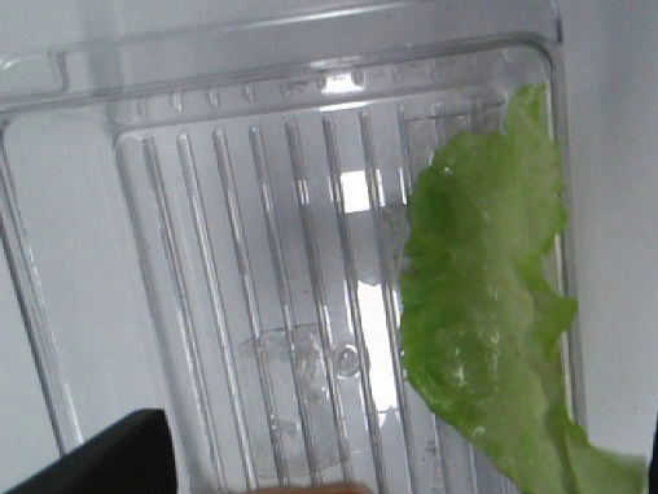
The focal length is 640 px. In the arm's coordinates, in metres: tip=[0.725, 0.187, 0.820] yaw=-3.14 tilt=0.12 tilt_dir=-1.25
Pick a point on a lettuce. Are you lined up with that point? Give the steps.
Lettuce: pixel (485, 323)
Where the gripper would land: (416, 320)
Offset right in the picture: about 0.021 m
Offset up in the picture: about 0.002 m
Picture right, in the arm's axes = (cos(yaw), sin(yaw)) = (cos(-3.14), sin(-3.14)) = (-1.000, -0.002)
Picture up, in the arm's axes = (-sin(yaw), cos(yaw)) = (0.002, -1.000)
Move = offset right * picture right + offset up * picture up = 0.021 * (-1.000, -0.002) + 0.002 * (0.002, -1.000) = (-0.021, -0.002) m
New position = tip + move = (0.725, 0.187) + (-0.021, -0.002) = (0.704, 0.185) m
Length of the move = sqrt((-0.021)^2 + (-0.002)^2) = 0.021 m
Lined up (within 0.02 m)? 0.021 >= 0.02, so no
